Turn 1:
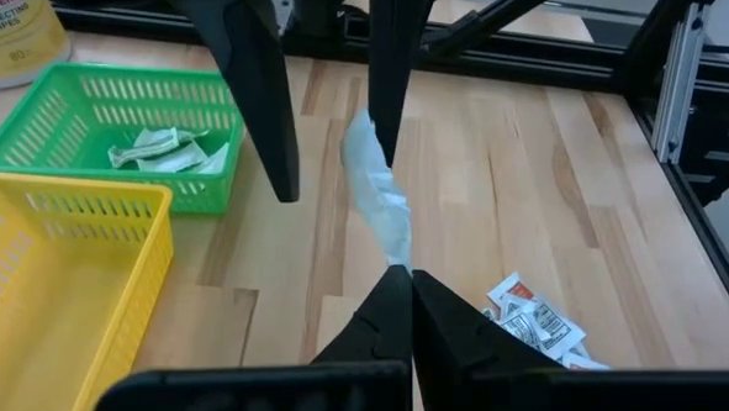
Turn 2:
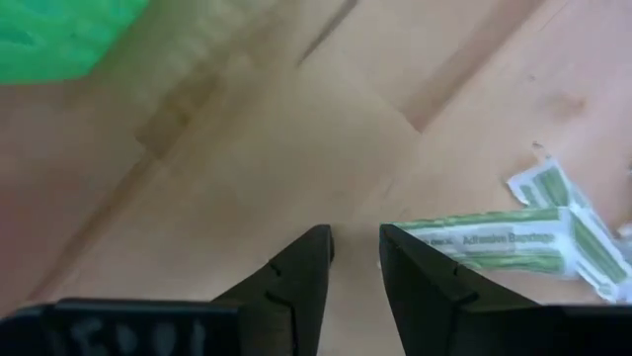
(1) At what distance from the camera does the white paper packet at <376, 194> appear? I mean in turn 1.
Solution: Around 10.7 centimetres
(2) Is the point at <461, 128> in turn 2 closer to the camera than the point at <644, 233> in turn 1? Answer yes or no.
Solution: Yes
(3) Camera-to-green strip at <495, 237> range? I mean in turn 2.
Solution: Around 10.8 centimetres
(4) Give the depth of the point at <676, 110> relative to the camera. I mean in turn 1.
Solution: Around 39.1 centimetres
